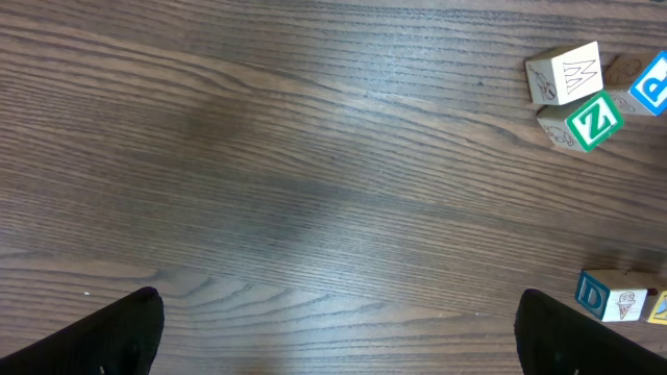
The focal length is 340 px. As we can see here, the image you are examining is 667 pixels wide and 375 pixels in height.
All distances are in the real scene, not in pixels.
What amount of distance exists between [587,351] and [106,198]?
0.912 feet

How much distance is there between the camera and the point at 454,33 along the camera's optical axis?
0.225 meters

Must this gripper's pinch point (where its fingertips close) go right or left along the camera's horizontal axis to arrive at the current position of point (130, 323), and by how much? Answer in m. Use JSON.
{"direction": "left", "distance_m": 0.045}

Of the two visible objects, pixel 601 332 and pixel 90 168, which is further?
pixel 90 168

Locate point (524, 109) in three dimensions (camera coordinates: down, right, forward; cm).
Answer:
(-5.7, 13.7, 24.2)

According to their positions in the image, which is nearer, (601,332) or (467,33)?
(601,332)

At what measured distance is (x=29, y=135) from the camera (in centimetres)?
22.6

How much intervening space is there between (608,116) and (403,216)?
14.7 cm

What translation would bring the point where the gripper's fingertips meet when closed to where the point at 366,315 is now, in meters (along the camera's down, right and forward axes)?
(0.073, 0.028, 0.189)

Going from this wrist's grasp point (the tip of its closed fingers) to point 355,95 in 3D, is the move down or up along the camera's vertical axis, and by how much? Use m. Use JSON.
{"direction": "up", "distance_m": 0.098}

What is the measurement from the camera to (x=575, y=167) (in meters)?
0.258

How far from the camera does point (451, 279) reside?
0.280 m

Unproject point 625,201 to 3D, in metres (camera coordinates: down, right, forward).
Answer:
(0.010, 0.234, 0.268)

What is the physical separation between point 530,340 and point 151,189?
0.243 meters

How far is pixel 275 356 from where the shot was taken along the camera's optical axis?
29.1 centimetres

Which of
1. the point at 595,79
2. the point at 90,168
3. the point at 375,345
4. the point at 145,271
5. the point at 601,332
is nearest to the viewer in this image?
the point at 601,332

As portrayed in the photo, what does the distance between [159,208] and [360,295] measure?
16.9cm

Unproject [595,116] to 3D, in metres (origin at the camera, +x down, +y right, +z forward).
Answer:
(-0.047, 0.168, 0.215)

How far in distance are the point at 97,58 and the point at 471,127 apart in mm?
256

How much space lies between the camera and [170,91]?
22.4 cm

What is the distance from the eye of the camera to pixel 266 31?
217mm

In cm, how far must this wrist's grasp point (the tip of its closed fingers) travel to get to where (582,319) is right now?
5.9

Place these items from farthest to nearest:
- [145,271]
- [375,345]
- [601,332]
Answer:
[375,345] > [145,271] > [601,332]

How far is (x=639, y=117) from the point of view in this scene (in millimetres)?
249

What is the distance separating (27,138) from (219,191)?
130 mm

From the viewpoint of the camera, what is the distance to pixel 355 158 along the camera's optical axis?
0.804ft
